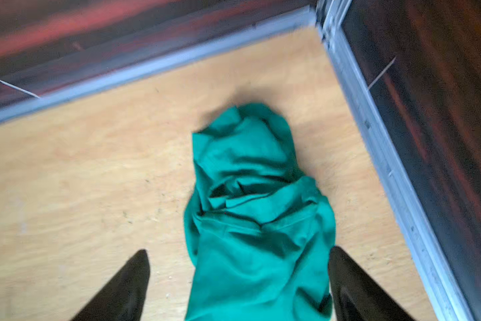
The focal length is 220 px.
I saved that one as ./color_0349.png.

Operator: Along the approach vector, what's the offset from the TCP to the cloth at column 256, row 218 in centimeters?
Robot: 9.8 cm.
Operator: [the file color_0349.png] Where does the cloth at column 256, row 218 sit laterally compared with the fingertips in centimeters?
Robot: Right by 2.7 cm.
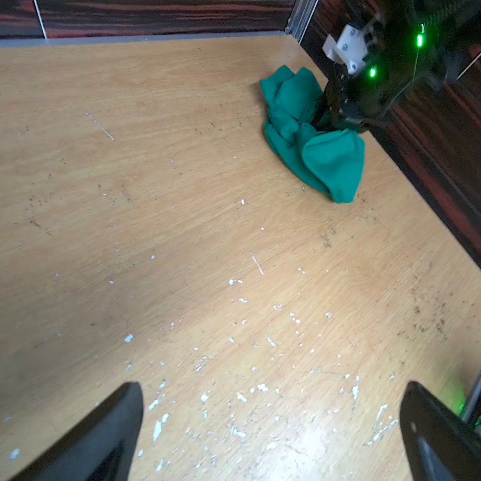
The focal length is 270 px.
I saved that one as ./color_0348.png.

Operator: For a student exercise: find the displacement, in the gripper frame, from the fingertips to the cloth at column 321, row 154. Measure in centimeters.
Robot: Right by 10.0 cm, then up by 1.2 cm, then forward by 36.6 cm.
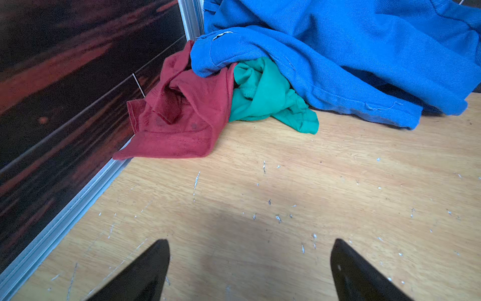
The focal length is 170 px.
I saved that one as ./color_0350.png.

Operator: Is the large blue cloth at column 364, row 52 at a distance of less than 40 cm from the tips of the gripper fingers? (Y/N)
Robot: Y.
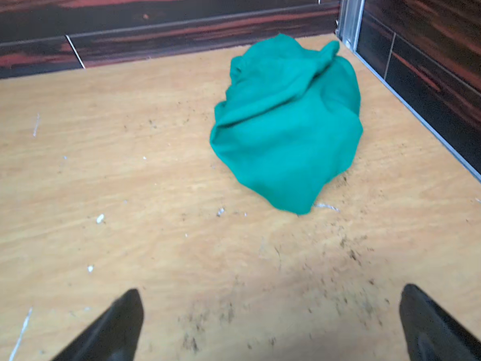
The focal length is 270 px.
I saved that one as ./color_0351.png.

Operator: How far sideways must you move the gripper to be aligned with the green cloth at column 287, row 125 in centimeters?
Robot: Right by 2.5 cm.
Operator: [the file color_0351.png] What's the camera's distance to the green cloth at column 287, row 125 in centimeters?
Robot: 23.7 cm.
